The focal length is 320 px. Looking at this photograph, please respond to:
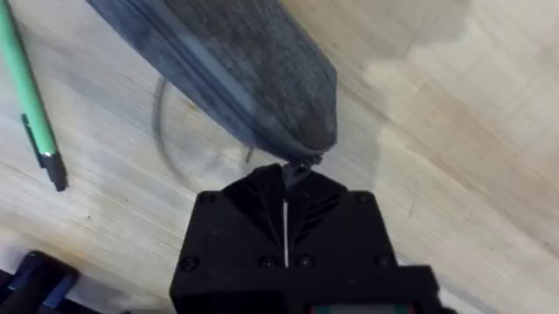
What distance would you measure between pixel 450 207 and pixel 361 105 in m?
0.12

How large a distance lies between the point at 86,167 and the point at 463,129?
29.9 cm

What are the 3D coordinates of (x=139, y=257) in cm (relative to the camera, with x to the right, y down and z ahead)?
(-13.2, 9.7, 29.2)

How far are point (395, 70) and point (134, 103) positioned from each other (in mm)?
191

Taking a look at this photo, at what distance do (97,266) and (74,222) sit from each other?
0.05 meters

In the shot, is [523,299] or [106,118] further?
[523,299]

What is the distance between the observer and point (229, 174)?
0.854 ft

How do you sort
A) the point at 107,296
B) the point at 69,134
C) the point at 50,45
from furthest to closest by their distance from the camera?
1. the point at 107,296
2. the point at 69,134
3. the point at 50,45

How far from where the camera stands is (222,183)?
26.3 cm

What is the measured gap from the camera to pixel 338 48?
222mm

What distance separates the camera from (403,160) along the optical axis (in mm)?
258

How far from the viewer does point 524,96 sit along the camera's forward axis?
0.24 m

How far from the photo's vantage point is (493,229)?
0.29m

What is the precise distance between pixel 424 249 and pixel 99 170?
0.29m

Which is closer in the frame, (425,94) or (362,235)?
(362,235)

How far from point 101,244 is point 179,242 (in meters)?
0.07

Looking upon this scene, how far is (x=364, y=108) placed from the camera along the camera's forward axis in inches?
9.46

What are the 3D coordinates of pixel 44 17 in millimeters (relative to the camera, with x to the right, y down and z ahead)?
(-158, -89, 211)

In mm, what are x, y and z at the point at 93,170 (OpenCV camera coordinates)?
(-153, 15, 256)

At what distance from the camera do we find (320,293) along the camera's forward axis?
3.64 inches

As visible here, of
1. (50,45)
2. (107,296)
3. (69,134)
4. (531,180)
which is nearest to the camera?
(50,45)

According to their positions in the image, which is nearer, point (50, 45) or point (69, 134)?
point (50, 45)

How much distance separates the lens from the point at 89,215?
273mm
